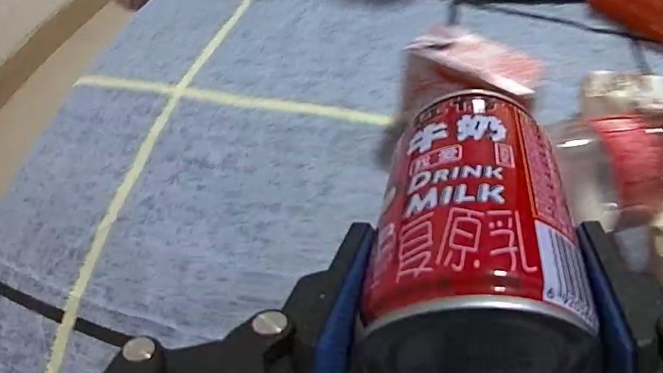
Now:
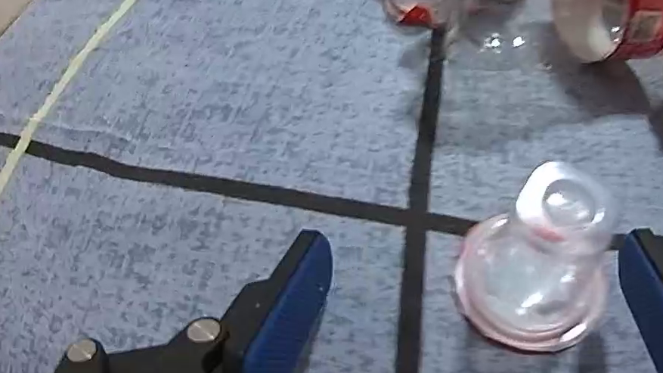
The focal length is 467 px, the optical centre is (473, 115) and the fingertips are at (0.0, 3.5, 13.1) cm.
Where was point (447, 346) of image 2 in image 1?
out of view
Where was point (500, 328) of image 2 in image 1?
out of view
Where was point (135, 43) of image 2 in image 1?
[158, 215]
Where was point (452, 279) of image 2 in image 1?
out of view
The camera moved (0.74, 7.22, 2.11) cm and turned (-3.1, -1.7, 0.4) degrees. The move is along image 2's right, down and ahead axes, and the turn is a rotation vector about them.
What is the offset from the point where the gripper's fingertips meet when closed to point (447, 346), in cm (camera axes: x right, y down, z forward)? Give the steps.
Match in image 1: out of view, so can't triangulate
Estimated depth ≈ 11.3 cm
Right of the camera ≈ -0.7 cm
Down from the camera ≈ 6.1 cm
From the fingertips = (right, down, depth) − fingertips = (-0.7, 6.1, 11.3) − (0.0, 3.5, 13.1) = (-0.7, 2.6, -1.8) cm
Between the fingers? no
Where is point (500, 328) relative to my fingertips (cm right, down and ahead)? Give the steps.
Match in image 1: out of view, so can't triangulate
Estimated depth ≈ 11.9 cm
Right of the camera ≈ 0.8 cm
Down from the camera ≈ 5.9 cm
From the fingertips = (right, down, depth) − fingertips = (0.8, 5.9, 11.9) − (0.0, 3.5, 13.1) = (0.8, 2.4, -1.2) cm
Between the fingers? no
